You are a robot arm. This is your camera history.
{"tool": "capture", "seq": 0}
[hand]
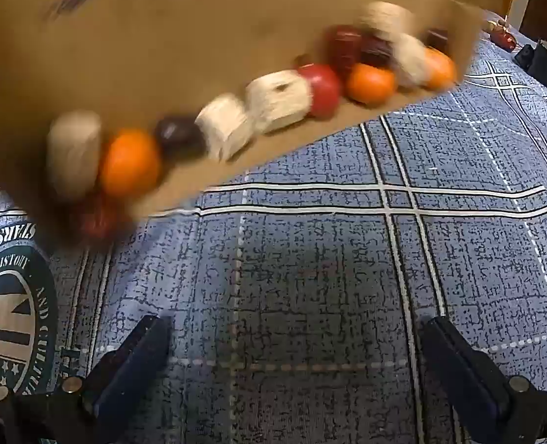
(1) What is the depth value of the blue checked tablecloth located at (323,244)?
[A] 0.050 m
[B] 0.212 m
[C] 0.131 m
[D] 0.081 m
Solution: [C]
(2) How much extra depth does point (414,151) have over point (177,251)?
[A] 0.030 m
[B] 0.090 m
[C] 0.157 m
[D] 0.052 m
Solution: [A]
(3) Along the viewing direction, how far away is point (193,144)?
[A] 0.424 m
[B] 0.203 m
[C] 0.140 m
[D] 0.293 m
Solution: [C]
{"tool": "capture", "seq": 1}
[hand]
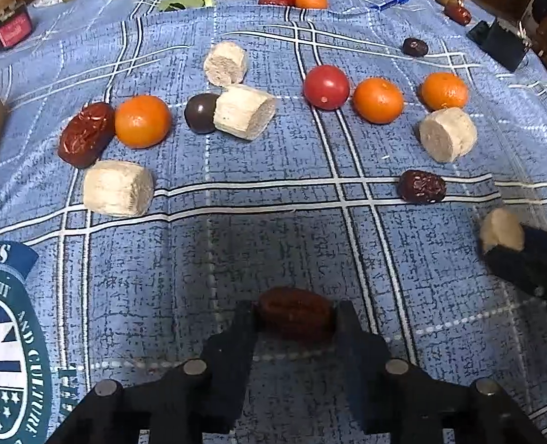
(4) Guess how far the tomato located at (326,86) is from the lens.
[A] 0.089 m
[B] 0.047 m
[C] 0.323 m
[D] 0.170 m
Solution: [D]
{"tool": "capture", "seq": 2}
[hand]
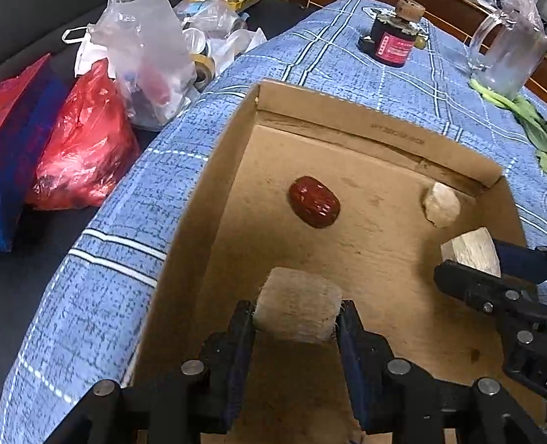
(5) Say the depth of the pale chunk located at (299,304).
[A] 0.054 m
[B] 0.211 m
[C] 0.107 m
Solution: [C]
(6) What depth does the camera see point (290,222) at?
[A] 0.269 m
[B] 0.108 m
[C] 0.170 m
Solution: [C]
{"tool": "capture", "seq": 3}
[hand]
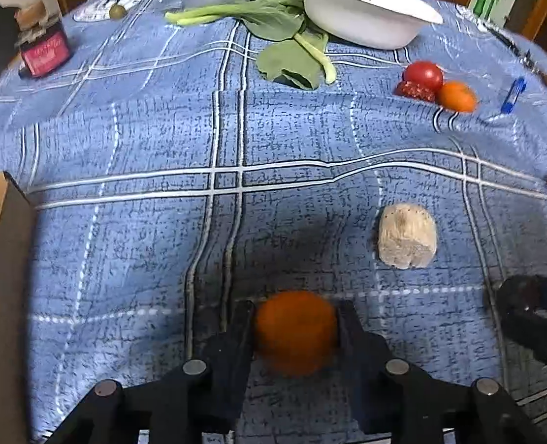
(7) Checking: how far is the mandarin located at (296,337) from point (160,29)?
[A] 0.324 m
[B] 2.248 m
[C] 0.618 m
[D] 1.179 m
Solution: [A]
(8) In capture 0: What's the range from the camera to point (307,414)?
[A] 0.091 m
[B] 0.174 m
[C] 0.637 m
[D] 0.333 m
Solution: [A]
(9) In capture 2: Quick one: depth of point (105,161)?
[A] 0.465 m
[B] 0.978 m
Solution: [A]
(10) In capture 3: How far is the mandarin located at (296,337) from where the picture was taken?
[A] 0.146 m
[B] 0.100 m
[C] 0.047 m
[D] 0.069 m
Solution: [B]
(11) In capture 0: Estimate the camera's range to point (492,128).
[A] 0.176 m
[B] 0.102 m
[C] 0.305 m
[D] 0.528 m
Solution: [A]
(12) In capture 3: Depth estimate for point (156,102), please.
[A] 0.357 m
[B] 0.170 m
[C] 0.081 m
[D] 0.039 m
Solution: [B]
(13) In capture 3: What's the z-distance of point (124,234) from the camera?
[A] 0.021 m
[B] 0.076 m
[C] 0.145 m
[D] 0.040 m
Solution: [C]
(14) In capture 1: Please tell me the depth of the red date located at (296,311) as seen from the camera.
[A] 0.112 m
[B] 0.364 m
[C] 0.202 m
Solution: [A]
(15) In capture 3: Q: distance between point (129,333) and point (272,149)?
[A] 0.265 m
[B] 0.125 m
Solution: [B]
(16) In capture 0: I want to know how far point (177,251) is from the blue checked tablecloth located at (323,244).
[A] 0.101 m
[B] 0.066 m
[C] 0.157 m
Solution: [B]
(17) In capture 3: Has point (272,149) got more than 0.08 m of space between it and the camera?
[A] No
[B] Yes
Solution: [B]
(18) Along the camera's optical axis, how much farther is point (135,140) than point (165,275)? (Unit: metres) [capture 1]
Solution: 0.021 m
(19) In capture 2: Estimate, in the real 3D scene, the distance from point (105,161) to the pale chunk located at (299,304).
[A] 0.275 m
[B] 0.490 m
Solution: [B]
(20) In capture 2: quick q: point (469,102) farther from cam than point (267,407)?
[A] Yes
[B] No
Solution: [A]
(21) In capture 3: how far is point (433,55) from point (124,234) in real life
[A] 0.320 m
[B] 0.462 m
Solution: [A]
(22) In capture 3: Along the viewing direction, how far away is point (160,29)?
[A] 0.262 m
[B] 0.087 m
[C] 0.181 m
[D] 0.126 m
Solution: [A]
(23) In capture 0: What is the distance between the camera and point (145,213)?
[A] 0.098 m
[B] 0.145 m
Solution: [B]
